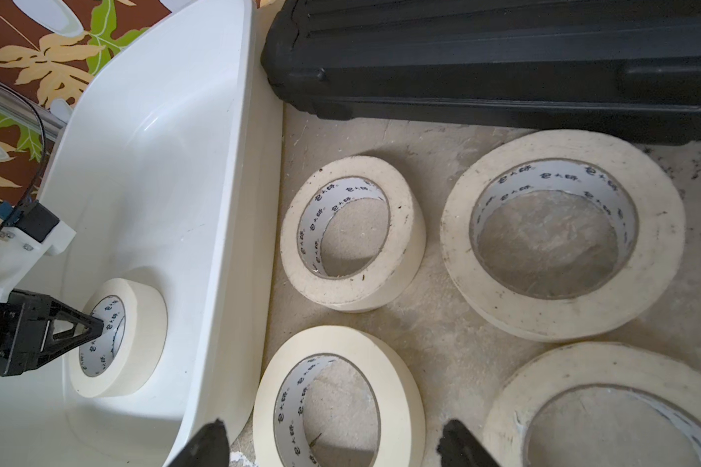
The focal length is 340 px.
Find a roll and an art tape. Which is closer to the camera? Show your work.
Roll: pixel (359, 177), depth ≈ 26.7 cm
Art tape: pixel (114, 364), depth ≈ 33.6 cm
Depths: 26.7 < 33.6
Answer: roll
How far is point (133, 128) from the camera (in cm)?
50.9
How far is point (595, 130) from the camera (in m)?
0.212
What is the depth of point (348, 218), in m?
0.303
